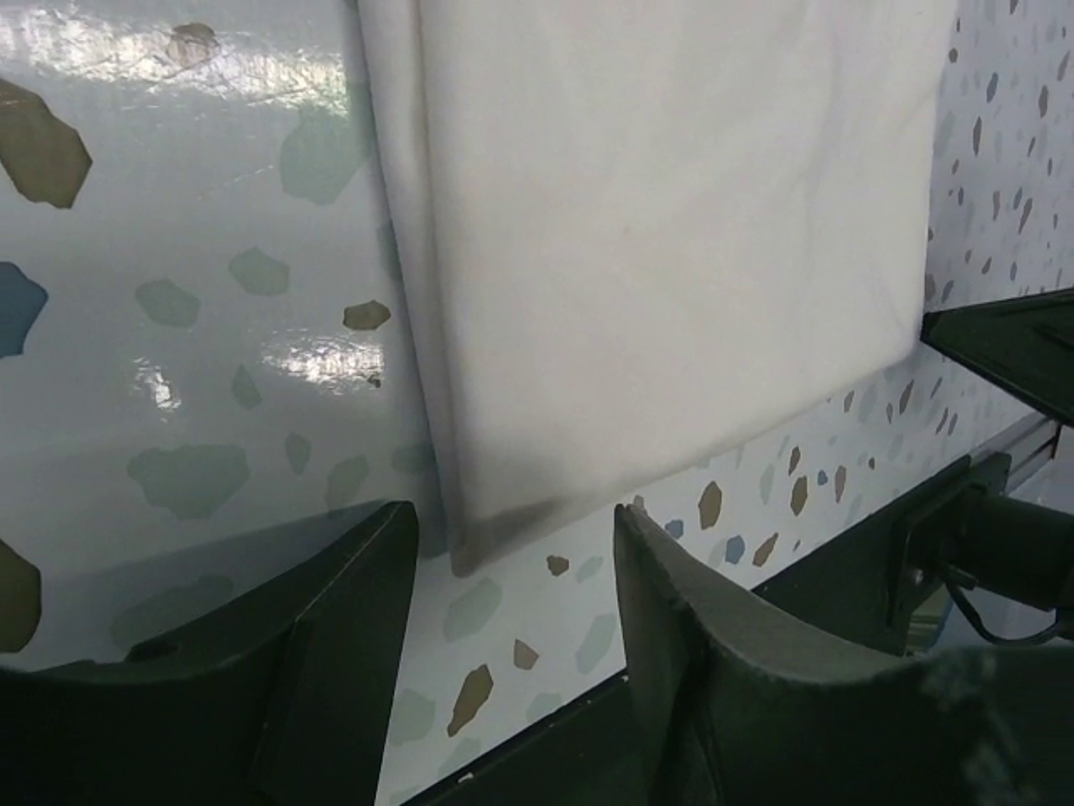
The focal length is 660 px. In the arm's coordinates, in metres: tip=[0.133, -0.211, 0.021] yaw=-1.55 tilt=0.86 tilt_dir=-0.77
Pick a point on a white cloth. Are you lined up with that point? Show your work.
White cloth: pixel (658, 202)
Where the gripper would land if it went straight down: (494, 507)
Gap right in the picture ≈ 0.054 m
Gap up in the picture ≈ 0.069 m
Picture right, in the arm's axes = (cos(yaw), sin(yaw)) = (cos(-1.55), sin(-1.55)) = (0.021, -1.000)
Picture up, in the arm's axes = (-sin(yaw), cos(yaw)) = (1.000, 0.021)
Move = gap right × picture right + gap up × picture up = 0.054 × (0.021, -1.000) + 0.069 × (1.000, 0.021) = (0.070, -0.053) m
New position = tip + move = (0.133, -0.211) + (0.070, -0.053) = (0.203, -0.264) m
Length of the move = √(0.070² + (-0.053)²) = 0.088 m
Lined up (within 0.02 m)? 0.088 ≥ 0.02, so no
